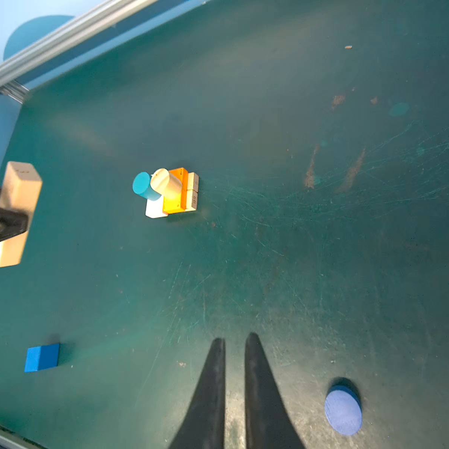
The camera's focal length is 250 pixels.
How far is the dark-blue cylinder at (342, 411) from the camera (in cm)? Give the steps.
Actual size ≈ 2.9 cm
Edges: (327, 418), (359, 404)
Size in pixels = √((359 − 327)² + (418 − 404)²) = 35 px
Distance from the camera = focal length × actual size ÷ size in pixels = 250 × 2.9 ÷ 35 = 20.7 cm
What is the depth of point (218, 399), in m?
0.066
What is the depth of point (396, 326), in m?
0.228
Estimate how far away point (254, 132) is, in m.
0.356
